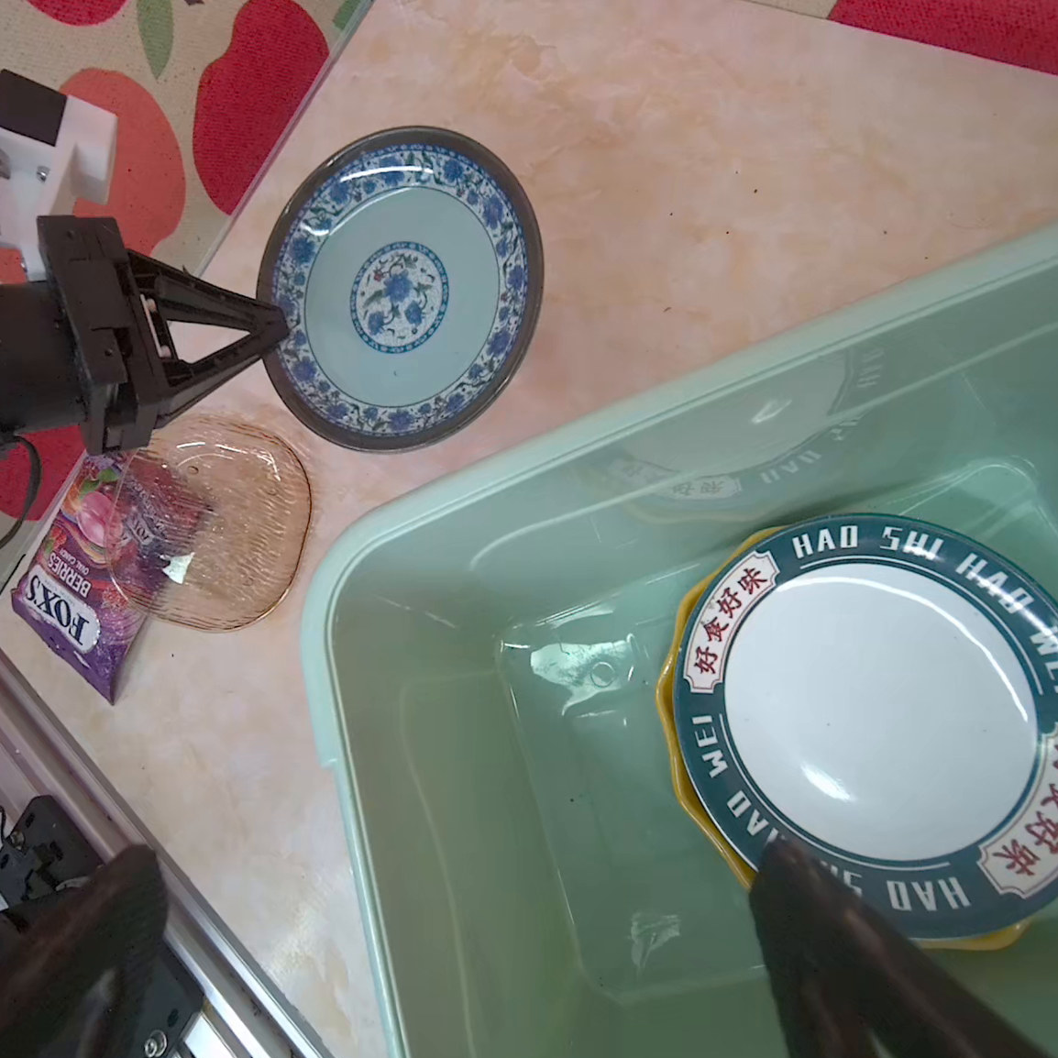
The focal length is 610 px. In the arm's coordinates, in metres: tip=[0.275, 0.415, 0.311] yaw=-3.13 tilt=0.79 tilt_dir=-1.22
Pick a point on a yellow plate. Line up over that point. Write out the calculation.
Yellow plate: pixel (664, 681)
Where the gripper would land: (604, 748)
Gap right in the image ≈ 0.036 m
Gap up in the image ≈ 0.035 m
Image right, in the arm's axes = (cos(yaw), sin(yaw)) = (cos(-3.13), sin(-3.13)) = (-1.000, -0.012)
Image up, in the arm's axes = (-sin(yaw), cos(yaw)) = (0.012, -1.000)
Move = gap right × image right + gap up × image up = 0.036 × (-1.000, -0.012) + 0.035 × (0.012, -1.000) = (-0.036, -0.035) m
New position = tip + move = (0.275, 0.415) + (-0.036, -0.035) = (0.239, 0.380) m
Distance to move = √((-0.036)² + (-0.035)²) = 0.050 m
Already lined up (within 0.02 m)? 0.050 ≥ 0.02, so no
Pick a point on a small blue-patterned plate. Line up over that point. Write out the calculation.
Small blue-patterned plate: pixel (404, 285)
Where the gripper would land: (604, 748)
Gap right in the image ≈ -0.075 m
Gap up in the image ≈ 0.218 m
Image right, in the arm's axes = (cos(yaw), sin(yaw)) = (cos(-3.13), sin(-3.13)) = (-1.000, -0.012)
Image up, in the arm's axes = (-sin(yaw), cos(yaw)) = (0.012, -1.000)
Move = gap right × image right + gap up × image up = -0.075 × (-1.000, -0.012) + 0.218 × (0.012, -1.000) = (0.078, -0.217) m
New position = tip + move = (0.275, 0.415) + (0.078, -0.217) = (0.353, 0.198) m
Distance to move = √(0.078² + (-0.217)²) = 0.231 m
Already lined up (within 0.02 m)? 0.231 ≥ 0.02, so no
